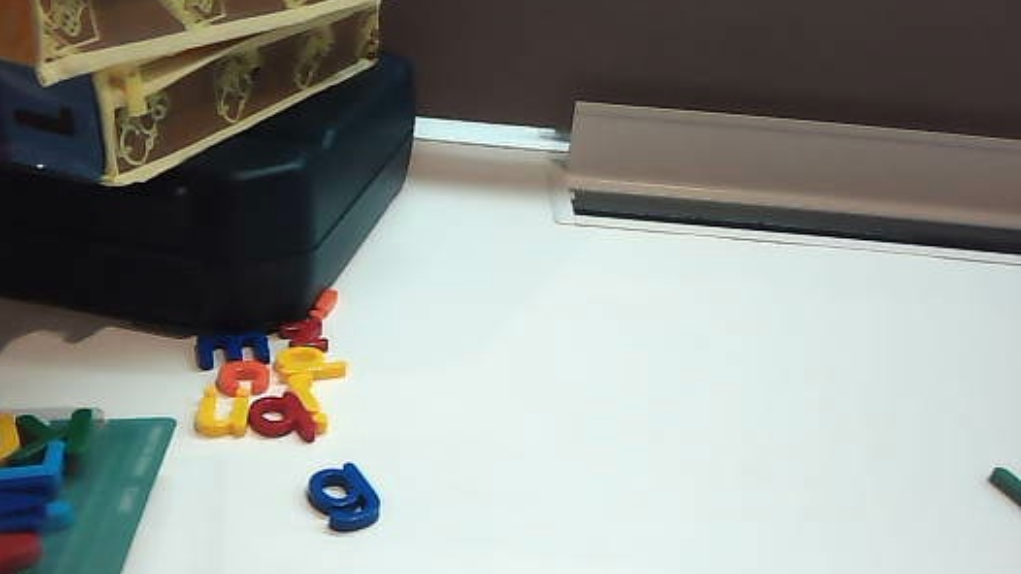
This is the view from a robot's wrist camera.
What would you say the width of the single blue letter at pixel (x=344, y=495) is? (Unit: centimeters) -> 2.3cm
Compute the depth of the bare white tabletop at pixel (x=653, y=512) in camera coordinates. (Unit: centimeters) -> 34.8cm
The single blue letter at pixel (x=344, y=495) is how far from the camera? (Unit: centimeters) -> 34.4cm
